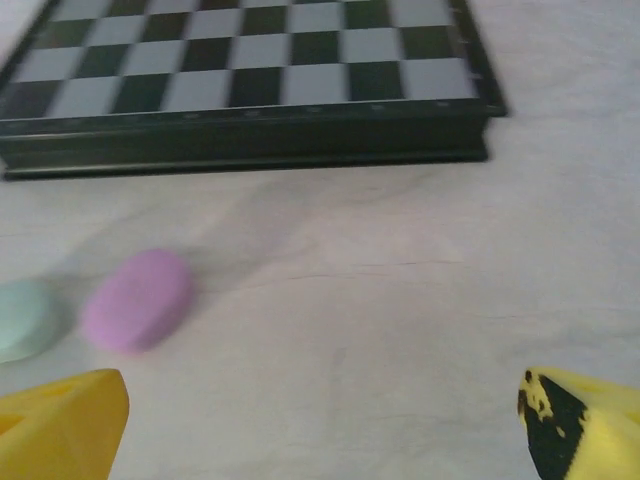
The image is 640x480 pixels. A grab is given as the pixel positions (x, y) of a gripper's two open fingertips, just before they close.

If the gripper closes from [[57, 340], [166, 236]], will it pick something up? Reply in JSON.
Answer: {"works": false, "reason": "slips"}

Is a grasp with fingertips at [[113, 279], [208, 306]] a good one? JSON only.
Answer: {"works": true}

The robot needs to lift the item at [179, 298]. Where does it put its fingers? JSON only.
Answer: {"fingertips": [[93, 369], [195, 253]]}

